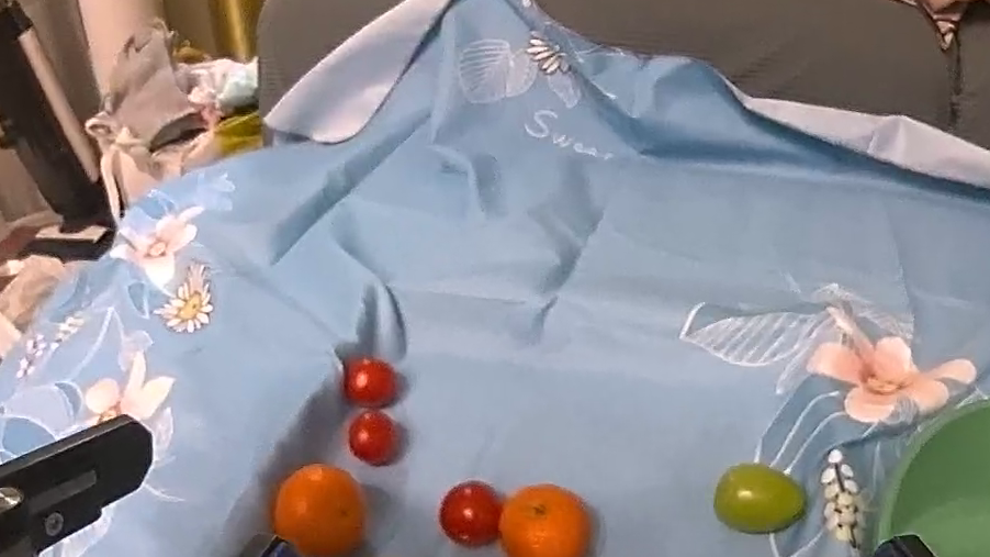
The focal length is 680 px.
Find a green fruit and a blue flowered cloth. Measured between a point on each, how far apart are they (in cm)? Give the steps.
Green fruit: pixel (752, 500), depth ≈ 30.5 cm
Blue flowered cloth: pixel (623, 277), depth ≈ 45.1 cm
Difference in the image plane ≈ 12.9 cm
Depth difference = 45.1 - 30.5 = 14.6 cm
Distance = sqrt(difference in the image plane^2 + depth difference^2) = sqrt(12.9^2 + 14.6^2) = 19.5 cm
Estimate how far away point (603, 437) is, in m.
0.36
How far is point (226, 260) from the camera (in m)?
0.46
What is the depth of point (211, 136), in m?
0.69
